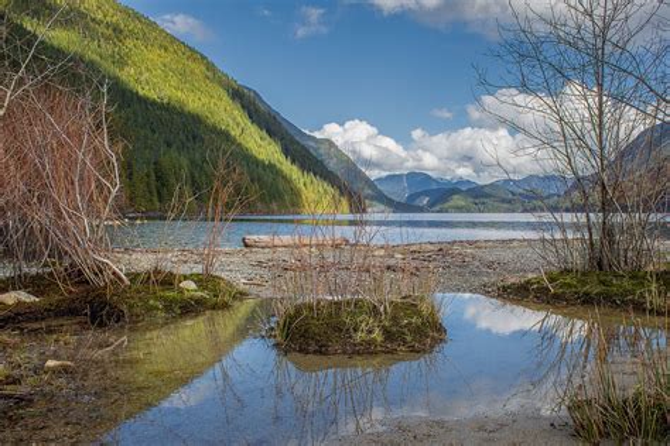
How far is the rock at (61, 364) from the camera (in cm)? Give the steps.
Edge pixels: (44, 363), (74, 365)
Actual size ≈ 30.3 cm
Size in pixels = √((74 − 44)² + (365 − 363)²) = 30 px
Focal length ≈ 550 px
Distance from the camera = focal length × actual size ÷ size in pixels = 550 × 30.3 ÷ 30 = 555.5 cm
